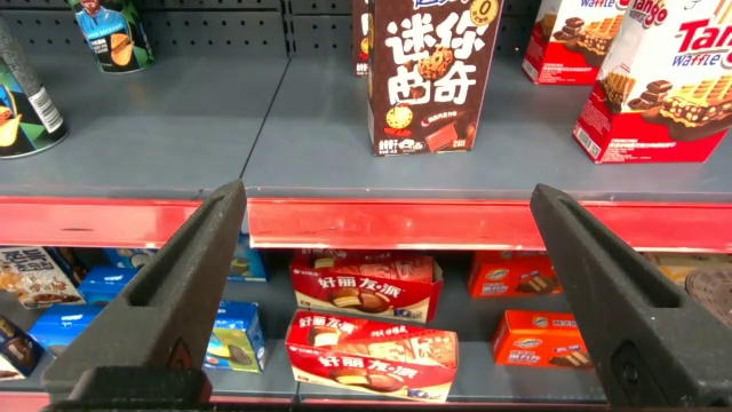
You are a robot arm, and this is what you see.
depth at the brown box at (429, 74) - 277 mm
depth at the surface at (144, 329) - 69 mm
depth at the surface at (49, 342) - 494 mm
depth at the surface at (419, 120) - 300 mm
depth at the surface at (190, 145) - 338 mm
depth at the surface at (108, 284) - 573 mm
